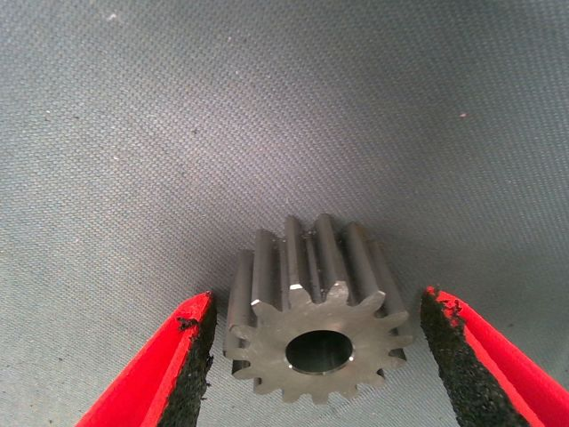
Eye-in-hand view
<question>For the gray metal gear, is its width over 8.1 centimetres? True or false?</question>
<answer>False</answer>
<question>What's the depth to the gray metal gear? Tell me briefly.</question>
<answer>It's about 7.0 centimetres away.</answer>
